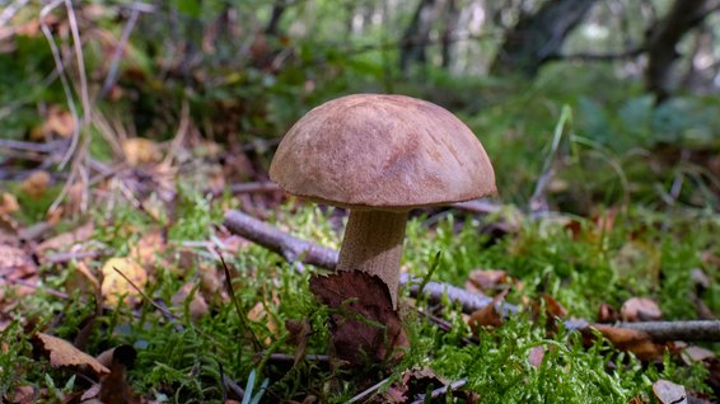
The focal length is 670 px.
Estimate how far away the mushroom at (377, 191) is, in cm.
22.6
